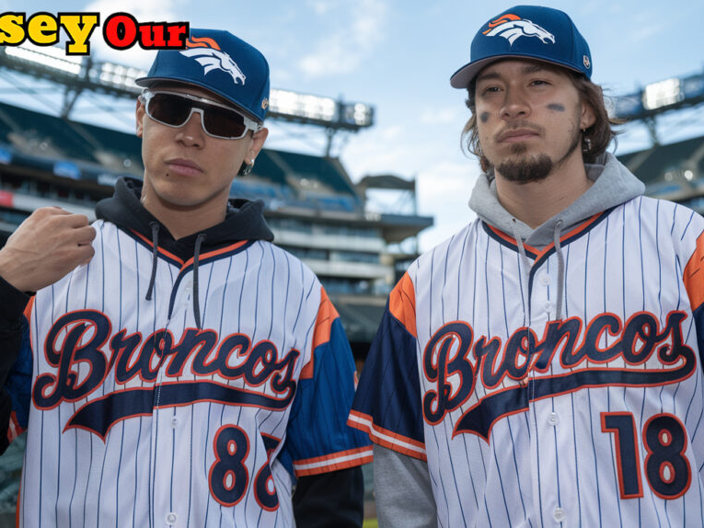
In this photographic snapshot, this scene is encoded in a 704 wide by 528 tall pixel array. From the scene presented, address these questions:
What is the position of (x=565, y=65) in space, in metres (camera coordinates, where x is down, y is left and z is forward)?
(-0.67, -0.72, 2.24)

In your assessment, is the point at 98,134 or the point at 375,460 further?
the point at 98,134

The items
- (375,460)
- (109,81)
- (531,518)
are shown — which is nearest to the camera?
(531,518)

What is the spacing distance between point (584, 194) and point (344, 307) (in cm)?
3337

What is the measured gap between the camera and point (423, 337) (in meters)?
2.35

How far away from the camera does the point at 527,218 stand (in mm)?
2367

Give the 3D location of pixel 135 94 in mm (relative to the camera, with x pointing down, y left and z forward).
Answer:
(-8515, 10835, 33696)

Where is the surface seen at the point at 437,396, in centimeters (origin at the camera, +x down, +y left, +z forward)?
(45, -29, 226)

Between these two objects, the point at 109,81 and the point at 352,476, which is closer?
the point at 352,476

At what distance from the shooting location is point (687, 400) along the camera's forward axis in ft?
6.31

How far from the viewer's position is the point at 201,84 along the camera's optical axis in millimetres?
2397

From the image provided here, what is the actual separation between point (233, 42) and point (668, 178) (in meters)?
38.1

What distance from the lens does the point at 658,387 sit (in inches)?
75.9

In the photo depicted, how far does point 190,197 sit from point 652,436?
1.71 m

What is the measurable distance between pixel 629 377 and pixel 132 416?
1583 millimetres

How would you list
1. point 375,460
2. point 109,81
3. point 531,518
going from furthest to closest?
point 109,81 > point 375,460 > point 531,518

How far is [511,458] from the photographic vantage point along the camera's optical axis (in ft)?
6.70

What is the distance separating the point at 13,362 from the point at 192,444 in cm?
61

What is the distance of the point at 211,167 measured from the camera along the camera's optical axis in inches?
95.9

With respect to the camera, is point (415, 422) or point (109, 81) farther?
point (109, 81)

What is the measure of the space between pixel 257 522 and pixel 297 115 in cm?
3800

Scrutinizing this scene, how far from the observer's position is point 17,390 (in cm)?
231

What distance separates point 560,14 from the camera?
233 cm
